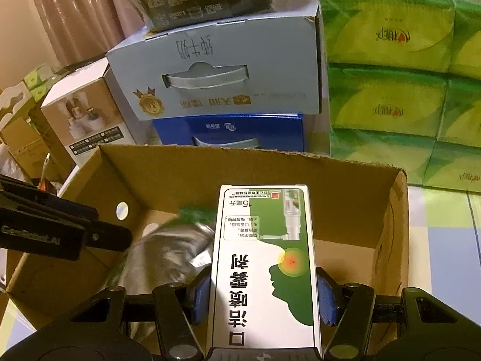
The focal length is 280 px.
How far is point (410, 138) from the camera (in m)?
0.280
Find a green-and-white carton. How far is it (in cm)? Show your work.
Pixel: (264, 265)
Edges: (212, 271), (316, 269)
Span in the image = √((316 - 212)² + (271 - 269)²) = 104 px
True span ≈ 5.0 cm
Distance = focal length · true span / span in the image = 280 · 5.0 / 104 = 13.5 cm
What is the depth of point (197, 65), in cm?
28.4
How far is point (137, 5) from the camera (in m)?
0.241
